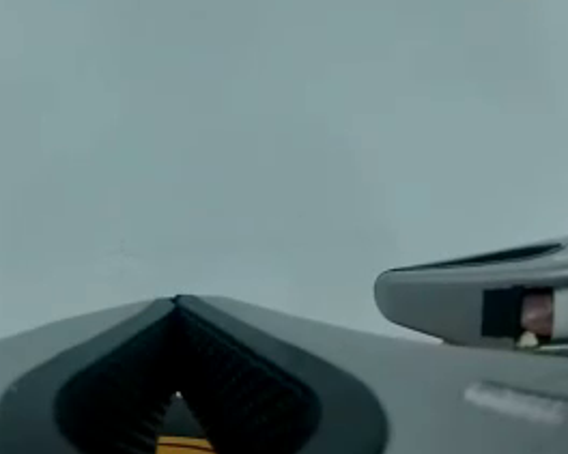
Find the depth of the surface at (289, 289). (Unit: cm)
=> It's about 53.8 cm away.
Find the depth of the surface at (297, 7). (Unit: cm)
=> It's about 42.0 cm away.
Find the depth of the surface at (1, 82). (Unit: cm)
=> It's about 34.5 cm away.
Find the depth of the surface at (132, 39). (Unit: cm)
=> It's about 38.0 cm away.
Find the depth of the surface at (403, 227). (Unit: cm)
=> It's about 54.9 cm away.
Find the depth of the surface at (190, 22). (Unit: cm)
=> It's about 39.3 cm away.
